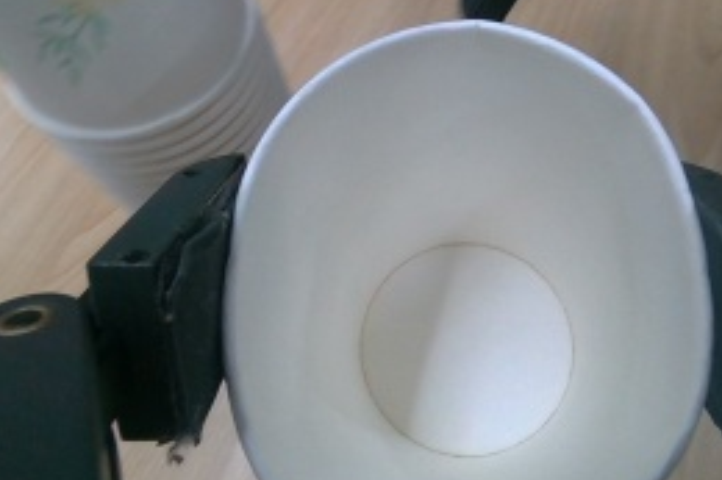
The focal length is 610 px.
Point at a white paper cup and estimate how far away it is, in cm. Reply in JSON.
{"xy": [467, 328], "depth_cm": 11.6}
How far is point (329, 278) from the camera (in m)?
0.10
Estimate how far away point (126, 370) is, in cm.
7.3
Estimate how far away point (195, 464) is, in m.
0.21
